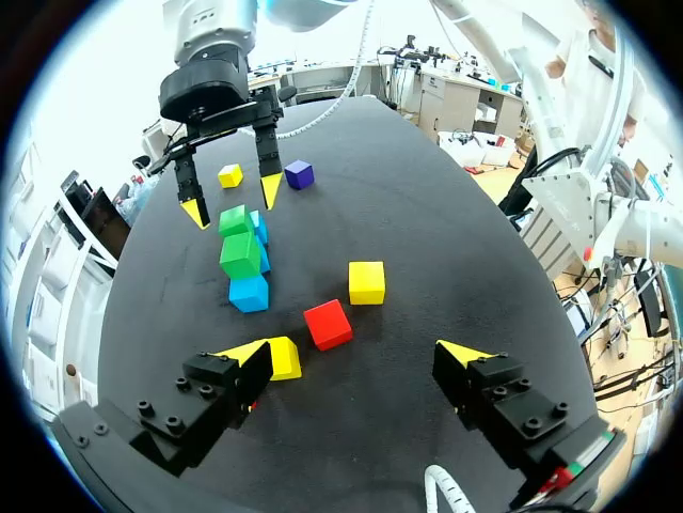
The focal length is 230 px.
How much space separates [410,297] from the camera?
0.212 m

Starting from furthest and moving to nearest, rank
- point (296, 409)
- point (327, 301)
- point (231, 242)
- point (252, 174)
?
point (252, 174) → point (327, 301) → point (231, 242) → point (296, 409)

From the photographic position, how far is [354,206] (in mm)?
289

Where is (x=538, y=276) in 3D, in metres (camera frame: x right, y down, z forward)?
(0.239, 0.019, 0.214)

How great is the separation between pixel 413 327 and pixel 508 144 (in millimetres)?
2391

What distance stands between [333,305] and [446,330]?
0.108 m

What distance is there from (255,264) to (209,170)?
36.1 centimetres

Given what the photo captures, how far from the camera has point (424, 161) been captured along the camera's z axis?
35.5cm

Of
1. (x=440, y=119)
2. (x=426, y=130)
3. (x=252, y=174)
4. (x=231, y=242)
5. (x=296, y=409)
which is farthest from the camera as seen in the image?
(x=426, y=130)

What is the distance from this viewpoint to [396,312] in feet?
0.670

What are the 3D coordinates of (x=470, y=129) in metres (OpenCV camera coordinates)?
(1.127, -1.255, 1.657)

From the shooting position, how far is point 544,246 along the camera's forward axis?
1.413ft

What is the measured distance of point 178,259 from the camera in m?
0.252

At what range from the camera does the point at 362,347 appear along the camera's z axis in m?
0.186

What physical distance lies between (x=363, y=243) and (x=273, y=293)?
0.113 m

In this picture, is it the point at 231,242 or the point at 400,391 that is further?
the point at 231,242

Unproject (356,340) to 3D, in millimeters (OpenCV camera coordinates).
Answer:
(4, 70, 191)

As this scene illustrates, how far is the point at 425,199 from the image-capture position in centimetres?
29.6

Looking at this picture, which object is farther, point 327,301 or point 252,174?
point 252,174

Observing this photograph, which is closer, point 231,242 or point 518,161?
point 231,242

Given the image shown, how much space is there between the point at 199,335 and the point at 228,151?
1.450ft

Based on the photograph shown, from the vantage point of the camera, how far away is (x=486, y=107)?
1.533 meters

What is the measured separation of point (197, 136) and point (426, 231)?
27.8 cm
